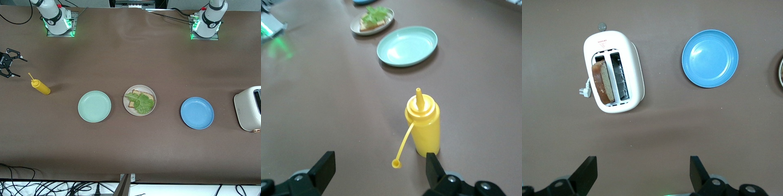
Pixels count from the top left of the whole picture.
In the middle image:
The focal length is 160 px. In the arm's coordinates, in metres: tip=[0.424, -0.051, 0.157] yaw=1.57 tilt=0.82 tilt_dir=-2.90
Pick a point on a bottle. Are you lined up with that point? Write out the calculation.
Bottle: at (423, 127)
Where the gripper would land if it went straight down: (409, 184)
Error right in the image ~ 0.045 m
Error up in the image ~ 0.043 m
Image right, in the arm's axes = (cos(yaw), sin(yaw)) = (cos(1.57), sin(1.57)) = (0.001, 1.000)
Image up, in the arm's axes = (-sin(yaw), cos(yaw)) = (-1.000, 0.001)
Move = error right * image right + error up * image up = 0.045 * (0.001, 1.000) + 0.043 * (-1.000, 0.001) = (-0.043, 0.045) m
Goal = tip + move = (0.424, -0.051) + (-0.043, 0.045) = (0.381, -0.006) m
Length of the move = sqrt((-0.043)**2 + 0.045**2) = 0.062 m
Lined up (within 0.02 m)? 0.062 >= 0.02, so no
